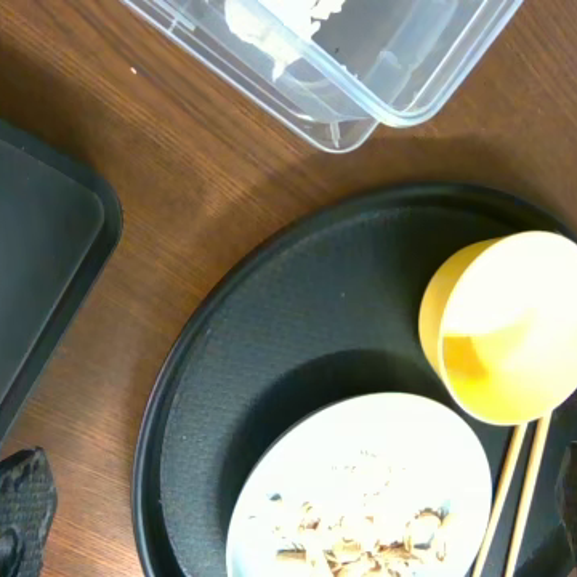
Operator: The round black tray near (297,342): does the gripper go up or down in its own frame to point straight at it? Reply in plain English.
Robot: For pointing at the round black tray near (297,342), the required vertical shift in the tool frame is down.
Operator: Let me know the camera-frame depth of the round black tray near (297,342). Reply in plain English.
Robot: The distance from the camera to the round black tray is 32 cm.
